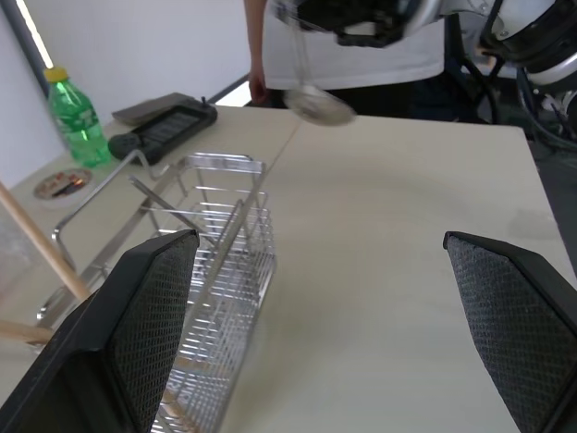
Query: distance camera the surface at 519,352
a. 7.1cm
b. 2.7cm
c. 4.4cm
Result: a
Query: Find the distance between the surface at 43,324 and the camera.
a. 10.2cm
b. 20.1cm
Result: b
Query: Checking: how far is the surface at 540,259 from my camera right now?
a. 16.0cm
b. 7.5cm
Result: b
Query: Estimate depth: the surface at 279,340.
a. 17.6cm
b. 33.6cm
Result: b
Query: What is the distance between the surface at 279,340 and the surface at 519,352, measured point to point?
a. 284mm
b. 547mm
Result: a
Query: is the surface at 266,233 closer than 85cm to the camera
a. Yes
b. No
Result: a
